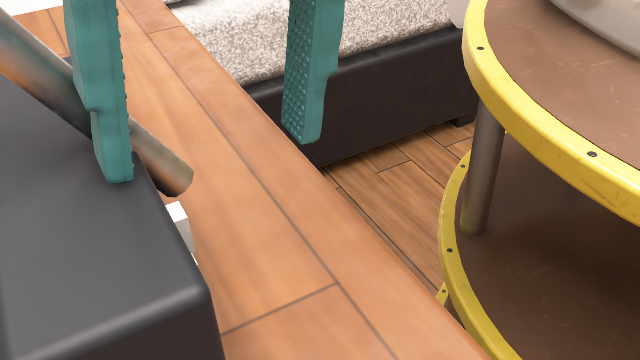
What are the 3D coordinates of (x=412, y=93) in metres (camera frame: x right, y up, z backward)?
(0.277, 0.259, -1.738)

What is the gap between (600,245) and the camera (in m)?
0.592

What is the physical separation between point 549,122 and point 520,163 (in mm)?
346

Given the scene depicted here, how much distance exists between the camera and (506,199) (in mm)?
652

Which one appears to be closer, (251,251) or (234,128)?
(251,251)

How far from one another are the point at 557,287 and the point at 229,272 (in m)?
0.334

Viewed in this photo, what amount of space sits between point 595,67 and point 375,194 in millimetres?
1288

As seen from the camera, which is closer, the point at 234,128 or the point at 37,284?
the point at 37,284

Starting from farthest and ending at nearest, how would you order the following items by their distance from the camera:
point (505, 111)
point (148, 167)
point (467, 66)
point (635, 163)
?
point (467, 66) → point (505, 111) → point (635, 163) → point (148, 167)

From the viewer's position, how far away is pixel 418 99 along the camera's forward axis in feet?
5.792

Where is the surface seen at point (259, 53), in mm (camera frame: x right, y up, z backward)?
(-150, 314, -1440)

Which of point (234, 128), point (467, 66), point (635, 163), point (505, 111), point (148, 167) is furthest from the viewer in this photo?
point (234, 128)

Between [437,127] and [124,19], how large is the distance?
1.407 m

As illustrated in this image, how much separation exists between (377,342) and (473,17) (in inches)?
11.92

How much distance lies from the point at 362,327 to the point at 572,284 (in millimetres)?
301

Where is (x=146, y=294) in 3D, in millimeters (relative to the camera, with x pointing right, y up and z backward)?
(-60, -40, -200)

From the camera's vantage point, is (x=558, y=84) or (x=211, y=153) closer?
(x=558, y=84)

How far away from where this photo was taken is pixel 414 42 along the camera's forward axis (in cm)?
166.9

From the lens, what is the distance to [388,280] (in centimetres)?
37.2

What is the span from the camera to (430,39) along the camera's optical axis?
1681 mm

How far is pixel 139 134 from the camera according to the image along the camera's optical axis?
0.893 feet

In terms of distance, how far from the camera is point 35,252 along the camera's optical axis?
21.8 centimetres

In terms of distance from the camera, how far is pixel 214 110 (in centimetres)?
54.0
